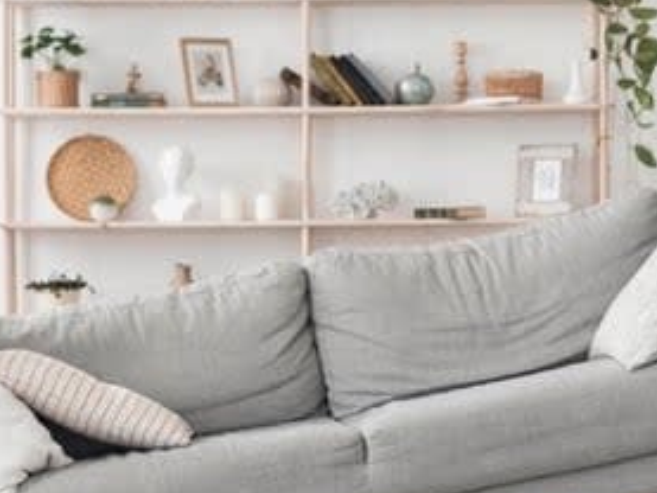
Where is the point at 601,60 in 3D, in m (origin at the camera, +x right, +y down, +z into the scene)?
(0.88, -0.60, 6.47)

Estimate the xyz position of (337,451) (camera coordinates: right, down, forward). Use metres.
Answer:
(0.02, 0.40, 3.87)

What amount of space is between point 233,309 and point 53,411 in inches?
24.7

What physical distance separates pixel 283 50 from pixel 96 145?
27.0 inches

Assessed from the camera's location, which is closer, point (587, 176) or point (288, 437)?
point (288, 437)

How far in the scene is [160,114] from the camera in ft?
21.1

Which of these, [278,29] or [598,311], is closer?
[598,311]

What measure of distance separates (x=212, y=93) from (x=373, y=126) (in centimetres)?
54

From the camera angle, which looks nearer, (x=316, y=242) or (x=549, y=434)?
(x=549, y=434)

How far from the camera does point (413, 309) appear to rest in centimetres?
454

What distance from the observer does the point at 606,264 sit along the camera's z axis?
4.60 metres

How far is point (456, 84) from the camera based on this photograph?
6516 millimetres

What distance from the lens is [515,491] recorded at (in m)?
3.94

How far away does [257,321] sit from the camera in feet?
14.7

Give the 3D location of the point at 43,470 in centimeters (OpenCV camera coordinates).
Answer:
(-54, 43, 383)

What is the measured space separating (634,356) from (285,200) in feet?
8.94

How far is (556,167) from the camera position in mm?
6546

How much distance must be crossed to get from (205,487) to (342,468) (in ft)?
0.88

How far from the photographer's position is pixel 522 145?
658cm

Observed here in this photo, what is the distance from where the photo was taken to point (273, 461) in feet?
12.6

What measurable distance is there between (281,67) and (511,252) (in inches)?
82.7
